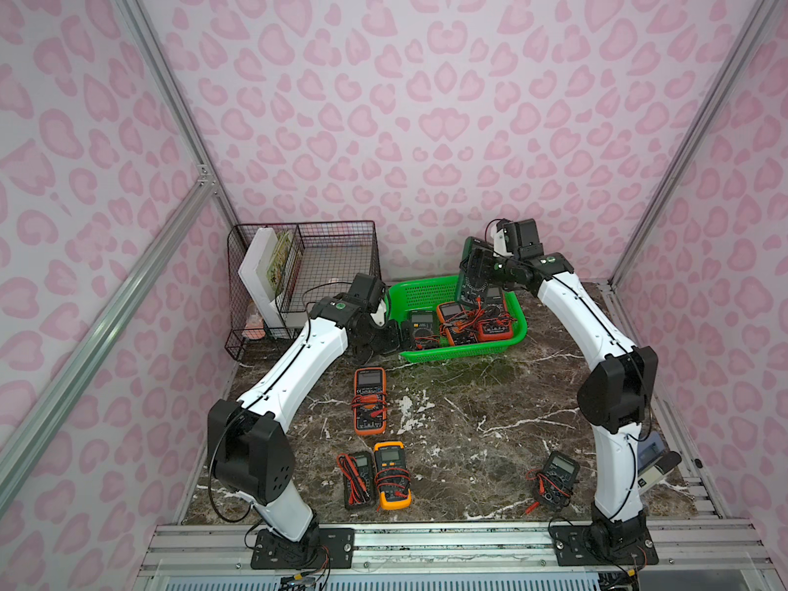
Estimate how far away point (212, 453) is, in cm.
46.7
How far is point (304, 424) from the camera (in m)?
0.928
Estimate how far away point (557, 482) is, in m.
0.791
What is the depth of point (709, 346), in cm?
88.9
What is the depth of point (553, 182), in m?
1.006
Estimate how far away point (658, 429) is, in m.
0.911
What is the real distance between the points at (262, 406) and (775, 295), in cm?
95.3
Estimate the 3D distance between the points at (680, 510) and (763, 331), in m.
0.415
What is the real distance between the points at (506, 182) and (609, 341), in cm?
59.3
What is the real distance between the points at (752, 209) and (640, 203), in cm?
30.0
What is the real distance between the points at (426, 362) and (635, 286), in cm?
72.6
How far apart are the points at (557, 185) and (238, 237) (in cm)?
91.9
